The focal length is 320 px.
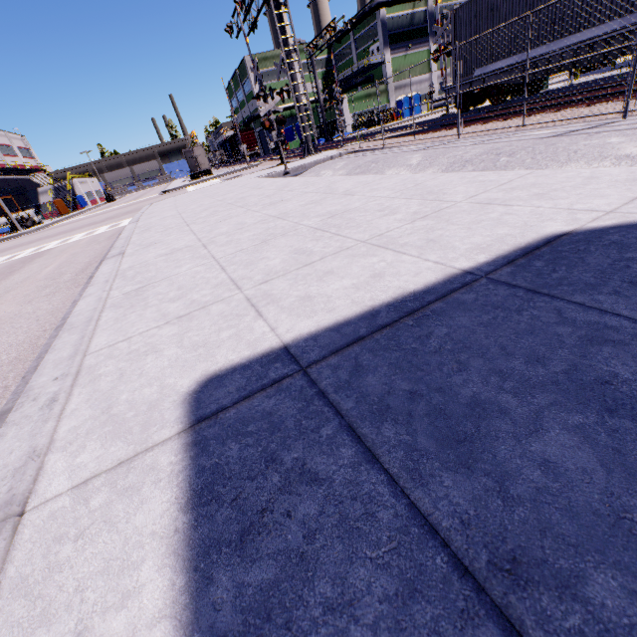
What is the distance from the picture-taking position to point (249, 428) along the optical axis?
1.35 m

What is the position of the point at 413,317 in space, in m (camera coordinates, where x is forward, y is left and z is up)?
(1.76, -0.53, 0.01)

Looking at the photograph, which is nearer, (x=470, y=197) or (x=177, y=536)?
(x=177, y=536)

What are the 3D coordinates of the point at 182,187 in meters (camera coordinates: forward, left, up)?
(31.39, 13.39, 12.90)

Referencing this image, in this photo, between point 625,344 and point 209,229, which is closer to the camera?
point 625,344

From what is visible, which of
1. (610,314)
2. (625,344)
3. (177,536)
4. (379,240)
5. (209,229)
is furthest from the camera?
(209,229)

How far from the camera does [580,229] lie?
2178 millimetres

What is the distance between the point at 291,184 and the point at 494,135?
5480 mm

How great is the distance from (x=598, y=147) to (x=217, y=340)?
19.8 feet

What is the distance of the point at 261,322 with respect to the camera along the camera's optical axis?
2146 mm

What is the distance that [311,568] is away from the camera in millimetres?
854

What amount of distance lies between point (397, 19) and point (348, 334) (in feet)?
202

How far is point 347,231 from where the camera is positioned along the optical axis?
138 inches

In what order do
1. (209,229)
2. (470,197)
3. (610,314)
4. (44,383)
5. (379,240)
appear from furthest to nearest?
(209,229)
(470,197)
(379,240)
(44,383)
(610,314)

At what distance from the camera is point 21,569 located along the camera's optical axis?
41.5 inches

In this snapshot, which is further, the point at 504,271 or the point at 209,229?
the point at 209,229

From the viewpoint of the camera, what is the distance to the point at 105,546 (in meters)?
1.05

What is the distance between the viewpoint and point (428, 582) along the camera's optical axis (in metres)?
0.77

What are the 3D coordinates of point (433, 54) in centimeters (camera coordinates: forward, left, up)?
(2078, -750, 1724)

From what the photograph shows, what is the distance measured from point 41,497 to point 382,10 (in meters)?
61.2

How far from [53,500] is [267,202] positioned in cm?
654

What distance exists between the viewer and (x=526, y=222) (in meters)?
2.51

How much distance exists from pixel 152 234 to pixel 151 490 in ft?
23.2
